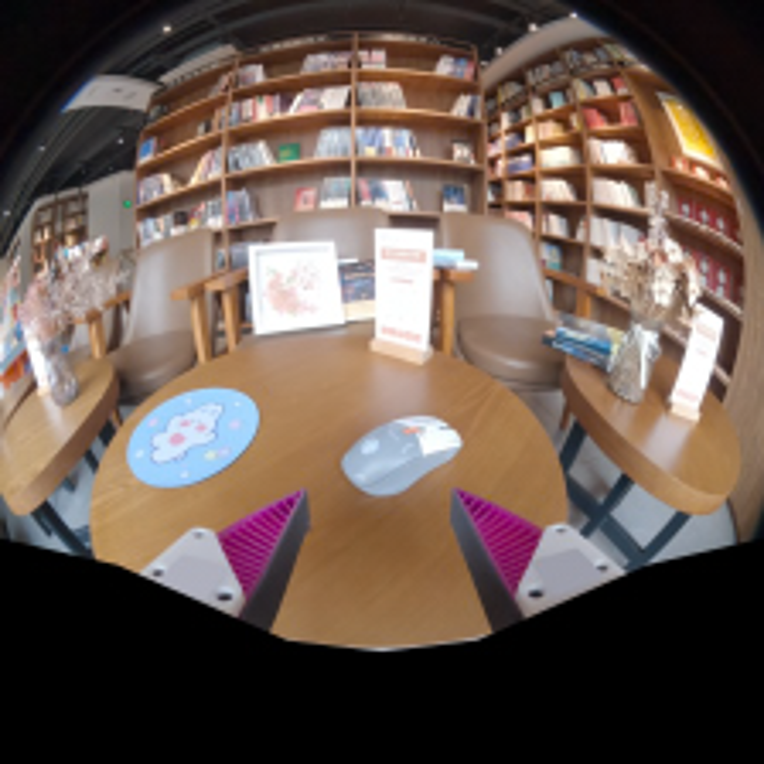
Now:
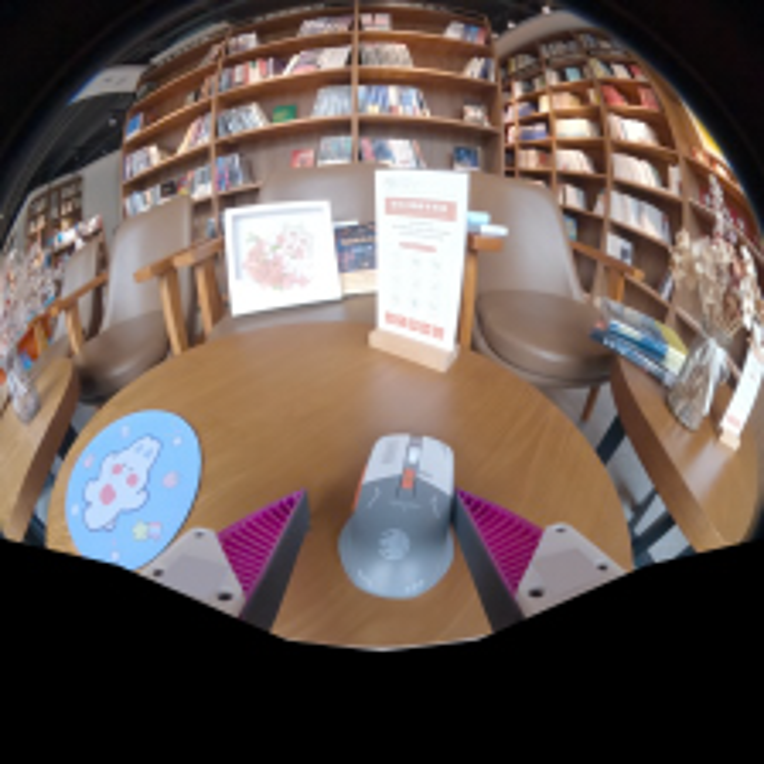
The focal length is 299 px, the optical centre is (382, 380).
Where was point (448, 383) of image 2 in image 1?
[425, 370]
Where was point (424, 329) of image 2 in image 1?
[408, 336]
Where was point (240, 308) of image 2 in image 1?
[261, 329]
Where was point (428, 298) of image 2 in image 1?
[410, 314]
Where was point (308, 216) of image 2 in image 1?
[317, 254]
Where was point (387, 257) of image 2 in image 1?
[382, 289]
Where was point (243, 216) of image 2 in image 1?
[264, 252]
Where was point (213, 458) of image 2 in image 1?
[267, 411]
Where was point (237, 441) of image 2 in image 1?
[284, 402]
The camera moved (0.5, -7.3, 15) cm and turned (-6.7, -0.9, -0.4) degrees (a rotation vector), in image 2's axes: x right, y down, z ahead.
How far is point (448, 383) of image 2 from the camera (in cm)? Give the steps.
Match in image 1: (425, 370)
Lens distortion: small
Without the rotation = (425, 370) rotated by (6.7, 0.9, 0.4) degrees = (430, 335)
Shift in y = 335 - 383 = -48 px
Pixels from centre = 335 - 380 = -45 px
Depth = (focal length * move down - pixels from centre * move ahead) / shift = (299 * (-7.3) - (-45) * 15) / (-48) = (-2182.7 - (-675)) / (-48) = -1507.7 / (-48) = 31.4 cm
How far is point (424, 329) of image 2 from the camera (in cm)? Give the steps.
Match in image 1: (408, 336)
Lens distortion: small
Without the rotation = (408, 336) rotated by (6.7, 0.9, 0.4) degrees = (414, 300)
Shift in y = 300 - 329 = -29 px
Pixels from centre = 300 - 380 = -80 px
Depth = (focal length * move down - pixels from centre * move ahead) / shift = (299 * (-7.3) - (-80) * 15) / (-29) = (-2182.7 - (-1200)) / (-29) = -982.7 / (-29) = 33.9 cm
